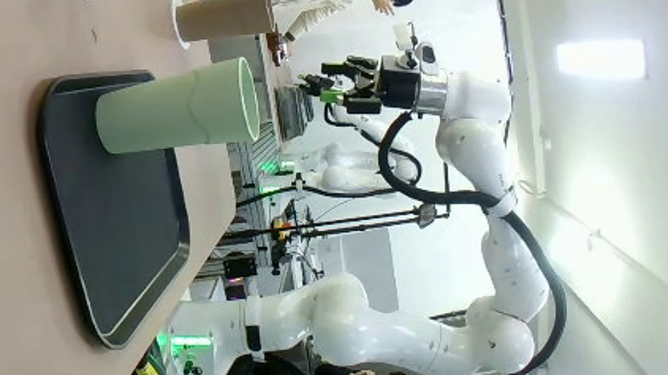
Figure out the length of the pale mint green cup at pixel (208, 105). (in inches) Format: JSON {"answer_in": 6.7}
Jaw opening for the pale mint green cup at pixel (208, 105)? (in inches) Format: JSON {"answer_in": 2.7}
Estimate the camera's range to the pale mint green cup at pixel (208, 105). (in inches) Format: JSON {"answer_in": 21.1}
